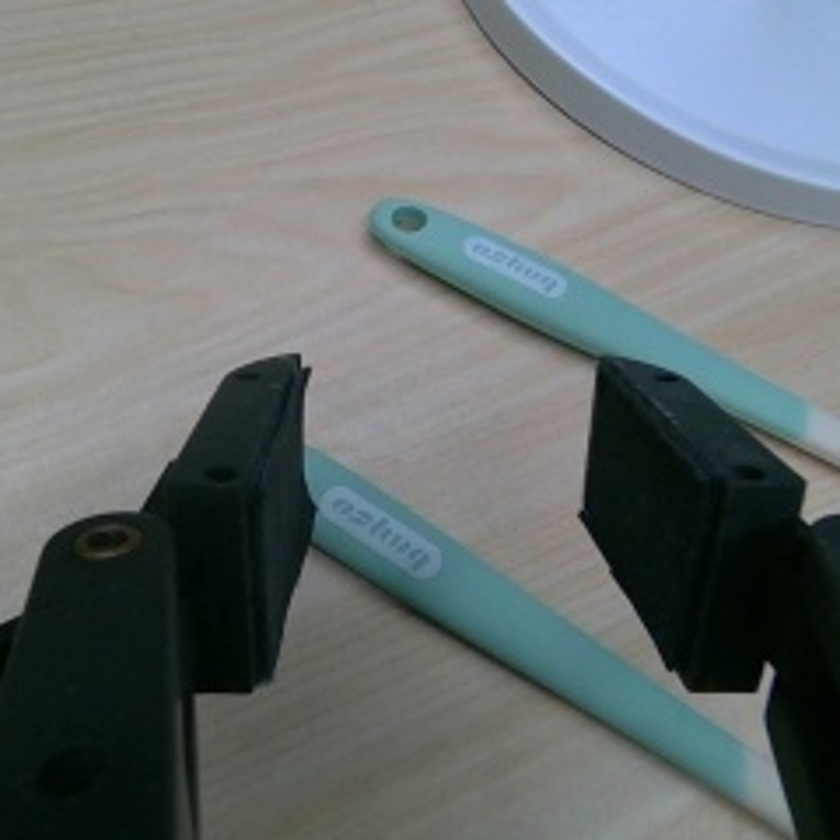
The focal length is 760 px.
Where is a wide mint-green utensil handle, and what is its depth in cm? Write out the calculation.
Position in the image: (474, 257)
Edges: (376, 211), (805, 425)
Apparent span = √((805 - 376)² + (425 - 211)²) = 479 px
Actual span ≈ 10.5 cm
Distance from the camera = focal length × actual span / apparent span = 760 × 10.5 / 479 = 16.7 cm
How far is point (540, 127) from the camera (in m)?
0.201
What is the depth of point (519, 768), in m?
0.130
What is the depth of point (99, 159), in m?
0.175
